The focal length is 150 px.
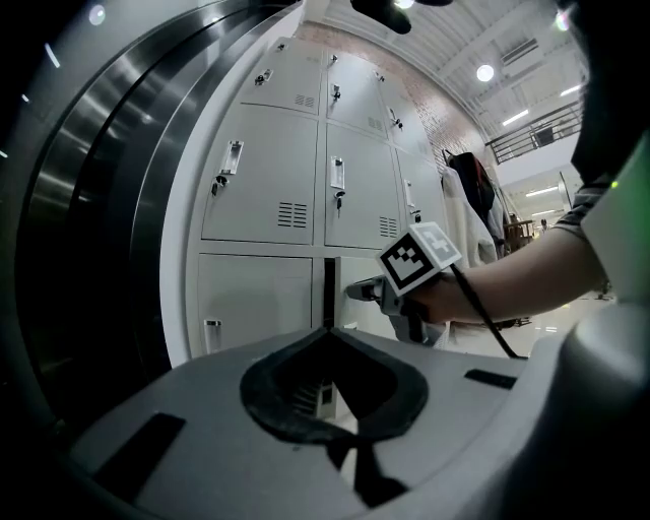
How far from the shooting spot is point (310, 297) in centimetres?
35.5

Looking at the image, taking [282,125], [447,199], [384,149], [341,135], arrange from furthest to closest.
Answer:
[447,199] → [384,149] → [341,135] → [282,125]

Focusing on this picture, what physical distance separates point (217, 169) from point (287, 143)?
0.646 feet

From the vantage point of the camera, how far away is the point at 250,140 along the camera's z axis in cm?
32.5

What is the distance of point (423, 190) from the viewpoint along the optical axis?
1.740 feet

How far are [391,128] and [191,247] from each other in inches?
32.20

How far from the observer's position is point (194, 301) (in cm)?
26.8

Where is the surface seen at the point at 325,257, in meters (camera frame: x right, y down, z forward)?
(-0.002, -0.002, 0.374)

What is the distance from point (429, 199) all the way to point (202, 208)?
0.759 m

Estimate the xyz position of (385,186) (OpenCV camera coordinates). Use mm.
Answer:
(194, -237, 459)

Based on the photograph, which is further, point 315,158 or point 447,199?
point 447,199

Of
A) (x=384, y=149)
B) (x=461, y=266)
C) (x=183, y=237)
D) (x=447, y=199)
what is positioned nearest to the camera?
(x=183, y=237)

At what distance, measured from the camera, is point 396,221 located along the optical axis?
46.2 cm

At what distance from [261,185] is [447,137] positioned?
2.705 metres

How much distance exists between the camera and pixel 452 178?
35.02 inches

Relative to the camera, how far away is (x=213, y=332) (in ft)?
0.908

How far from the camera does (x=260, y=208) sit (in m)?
0.330

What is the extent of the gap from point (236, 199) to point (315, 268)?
9.77 inches

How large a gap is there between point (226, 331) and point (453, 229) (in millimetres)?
1284

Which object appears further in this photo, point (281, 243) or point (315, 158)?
point (315, 158)

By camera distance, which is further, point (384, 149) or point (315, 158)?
point (384, 149)

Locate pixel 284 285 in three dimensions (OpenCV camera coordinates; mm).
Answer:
(-94, 63, 338)

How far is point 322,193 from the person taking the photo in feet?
1.256
